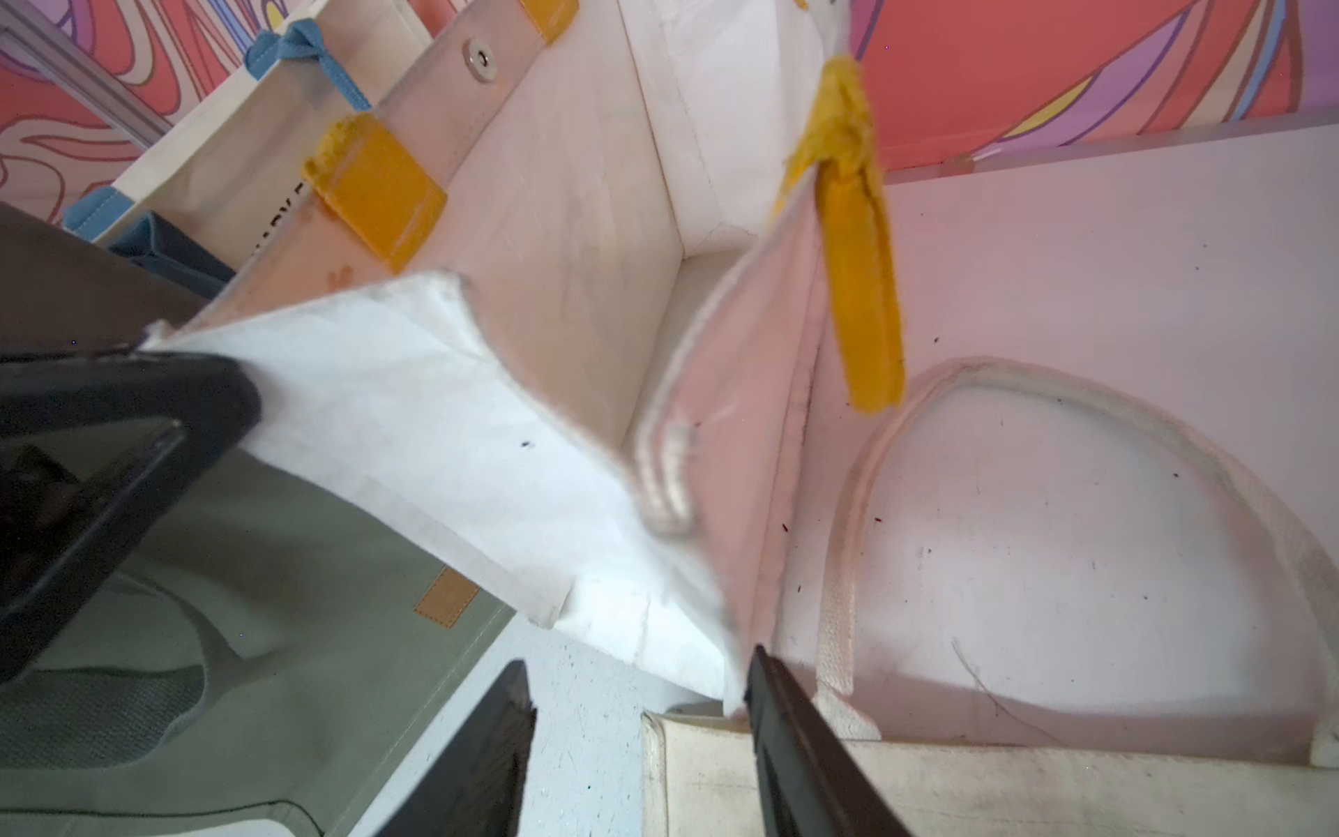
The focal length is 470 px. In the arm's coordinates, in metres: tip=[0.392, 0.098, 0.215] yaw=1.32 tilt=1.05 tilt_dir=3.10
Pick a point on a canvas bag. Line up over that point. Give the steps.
Canvas bag: at (955, 789)
Spot straight below the gripper: (773, 711)
Error right in the picture ≈ 0.079 m
Error up in the picture ≈ -0.028 m
Picture right, in the arm's axes = (cos(yaw), sin(yaw)) = (cos(1.32), sin(1.32)) = (0.248, 0.969)
Picture up, in the arm's axes = (-sin(yaw), cos(yaw)) = (-0.969, 0.248)
Move = error right · picture right + error up · picture up = 0.079 · (0.248, 0.969) + (-0.028) · (-0.969, 0.248) = (0.047, 0.070) m
New position = tip + move = (0.392, 0.098) + (0.047, 0.070) = (0.439, 0.168) m
Length of the move = √(0.047² + 0.070²) = 0.084 m
Lined up to begin with (within 0.02 m)? 0.084 ≥ 0.02, so no
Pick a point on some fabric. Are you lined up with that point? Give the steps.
Fabric: at (365, 176)
Spot straight below the gripper: (773, 711)
Error right in the picture ≈ -0.089 m
Error up in the picture ≈ 0.140 m
Picture right, in the arm's axes = (cos(yaw), sin(yaw)) = (cos(1.32), sin(1.32)) = (0.248, 0.969)
Picture up, in the arm's axes = (-sin(yaw), cos(yaw)) = (-0.969, 0.248)
Move = error right · picture right + error up · picture up = -0.089 · (0.248, 0.969) + 0.140 · (-0.969, 0.248) = (-0.158, -0.052) m
New position = tip + move = (0.392, 0.098) + (-0.158, -0.052) = (0.234, 0.046) m
Length of the move = √((-0.158)² + (-0.052)²) = 0.166 m
Lined up (within 0.02 m)? 0.166 ≥ 0.02, so no
